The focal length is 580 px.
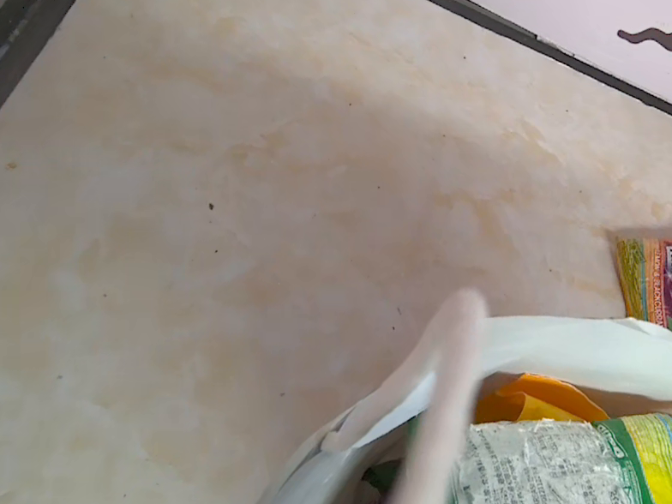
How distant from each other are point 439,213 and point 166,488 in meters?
0.238

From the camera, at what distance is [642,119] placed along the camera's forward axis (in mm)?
514

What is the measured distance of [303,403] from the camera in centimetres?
36.5

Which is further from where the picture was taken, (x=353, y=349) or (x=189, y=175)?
(x=189, y=175)

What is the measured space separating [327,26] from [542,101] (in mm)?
194

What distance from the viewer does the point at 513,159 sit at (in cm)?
46.7

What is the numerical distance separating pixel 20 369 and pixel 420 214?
249 millimetres

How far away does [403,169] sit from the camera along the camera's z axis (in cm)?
44.5

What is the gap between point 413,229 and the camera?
42.5 cm

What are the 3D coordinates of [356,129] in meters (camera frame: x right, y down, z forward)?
(0.020, -0.088, 0.452)

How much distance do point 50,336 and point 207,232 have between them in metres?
0.097

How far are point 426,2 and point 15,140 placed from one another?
323 millimetres

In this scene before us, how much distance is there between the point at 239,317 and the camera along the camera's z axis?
0.382 m

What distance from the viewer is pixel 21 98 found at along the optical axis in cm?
41.9

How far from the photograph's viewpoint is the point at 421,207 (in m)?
0.433

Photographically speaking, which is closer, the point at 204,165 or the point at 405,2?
the point at 204,165

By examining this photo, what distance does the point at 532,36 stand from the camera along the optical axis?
1.806 feet

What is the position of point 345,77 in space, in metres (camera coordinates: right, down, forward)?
(0.012, -0.129, 0.470)

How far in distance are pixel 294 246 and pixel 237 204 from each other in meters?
0.044

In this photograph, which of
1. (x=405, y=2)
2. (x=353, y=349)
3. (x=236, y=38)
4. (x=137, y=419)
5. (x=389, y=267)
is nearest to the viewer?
(x=137, y=419)

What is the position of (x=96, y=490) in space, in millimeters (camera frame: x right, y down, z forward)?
(-115, 114, 336)

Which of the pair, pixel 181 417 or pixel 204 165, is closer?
pixel 181 417

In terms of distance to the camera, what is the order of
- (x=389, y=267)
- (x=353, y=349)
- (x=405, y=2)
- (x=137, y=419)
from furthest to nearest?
(x=405, y=2)
(x=389, y=267)
(x=353, y=349)
(x=137, y=419)
